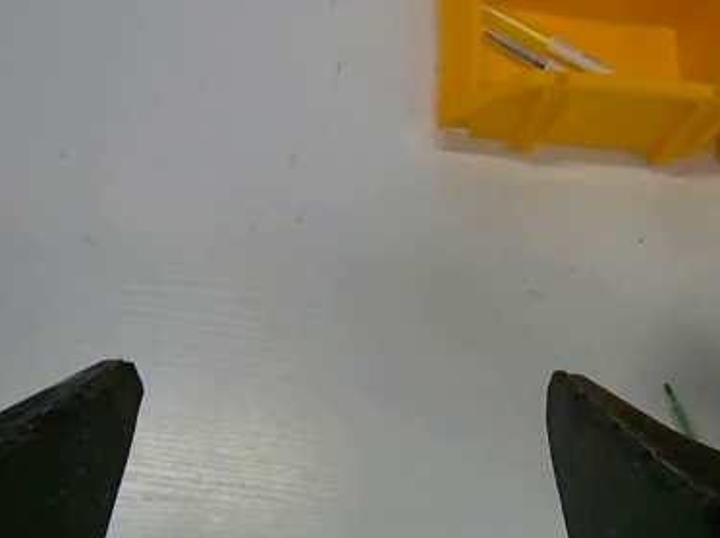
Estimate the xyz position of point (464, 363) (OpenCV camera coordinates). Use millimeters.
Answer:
(58, 52, 417)

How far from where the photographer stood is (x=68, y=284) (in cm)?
41.0

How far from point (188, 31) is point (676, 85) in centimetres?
28.9

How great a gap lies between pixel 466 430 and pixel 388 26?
263 mm

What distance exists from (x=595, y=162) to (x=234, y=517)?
300 mm

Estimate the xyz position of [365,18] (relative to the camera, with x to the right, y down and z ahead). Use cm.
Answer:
(0.4, -16.1, 49.4)

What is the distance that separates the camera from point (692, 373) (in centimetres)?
42.8

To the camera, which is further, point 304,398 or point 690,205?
point 690,205

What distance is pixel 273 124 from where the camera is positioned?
1.505 ft

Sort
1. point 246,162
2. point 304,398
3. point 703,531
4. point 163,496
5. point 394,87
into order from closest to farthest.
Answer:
point 703,531 → point 163,496 → point 304,398 → point 246,162 → point 394,87

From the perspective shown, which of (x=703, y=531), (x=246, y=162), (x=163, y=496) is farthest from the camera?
(x=246, y=162)

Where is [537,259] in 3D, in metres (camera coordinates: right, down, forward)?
(0.104, -0.005, 0.445)

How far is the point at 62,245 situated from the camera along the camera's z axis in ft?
1.371

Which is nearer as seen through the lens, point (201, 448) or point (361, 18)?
point (201, 448)

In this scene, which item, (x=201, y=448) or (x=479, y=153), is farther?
(x=479, y=153)

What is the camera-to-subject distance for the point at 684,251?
457mm

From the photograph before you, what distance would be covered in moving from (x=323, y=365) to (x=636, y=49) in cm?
30.1

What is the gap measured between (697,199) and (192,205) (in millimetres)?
309

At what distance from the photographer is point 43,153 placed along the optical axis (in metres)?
0.437

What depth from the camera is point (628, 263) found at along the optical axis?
17.73 inches

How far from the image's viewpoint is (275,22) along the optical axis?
0.486 meters

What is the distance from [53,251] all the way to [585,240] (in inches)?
12.01

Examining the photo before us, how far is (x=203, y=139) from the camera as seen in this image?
45.0cm
